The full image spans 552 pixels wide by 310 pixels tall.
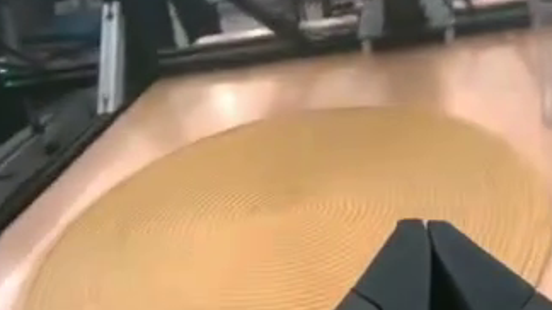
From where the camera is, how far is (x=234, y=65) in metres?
0.773

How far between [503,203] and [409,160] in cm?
9.8

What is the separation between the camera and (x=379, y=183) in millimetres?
421

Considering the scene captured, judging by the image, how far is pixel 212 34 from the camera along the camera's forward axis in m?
0.789

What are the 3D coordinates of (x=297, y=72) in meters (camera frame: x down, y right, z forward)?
(-0.104, 0.029, 0.700)

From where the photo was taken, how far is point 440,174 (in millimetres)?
410

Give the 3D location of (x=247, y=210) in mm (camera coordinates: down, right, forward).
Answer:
(42, -19, 430)

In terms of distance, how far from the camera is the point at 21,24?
0.874 m

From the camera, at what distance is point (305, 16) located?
73.2cm

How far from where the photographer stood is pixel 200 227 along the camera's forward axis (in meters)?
0.423

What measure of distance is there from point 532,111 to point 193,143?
32.6 cm

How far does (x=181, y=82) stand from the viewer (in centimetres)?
76.1

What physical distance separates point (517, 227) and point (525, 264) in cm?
3.7

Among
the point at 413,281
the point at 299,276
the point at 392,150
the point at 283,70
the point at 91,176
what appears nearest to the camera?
the point at 413,281

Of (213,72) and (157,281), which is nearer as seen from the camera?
(157,281)

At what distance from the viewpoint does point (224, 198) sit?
17.88 inches

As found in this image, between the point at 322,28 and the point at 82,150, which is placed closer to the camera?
the point at 82,150

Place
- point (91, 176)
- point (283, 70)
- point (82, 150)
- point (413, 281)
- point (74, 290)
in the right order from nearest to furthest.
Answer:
1. point (413, 281)
2. point (74, 290)
3. point (91, 176)
4. point (82, 150)
5. point (283, 70)

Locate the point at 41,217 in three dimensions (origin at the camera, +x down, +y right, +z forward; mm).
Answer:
(52, -191, 500)

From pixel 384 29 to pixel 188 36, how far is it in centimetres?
27.1

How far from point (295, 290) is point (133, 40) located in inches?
20.97

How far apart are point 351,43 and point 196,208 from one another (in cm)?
37.1
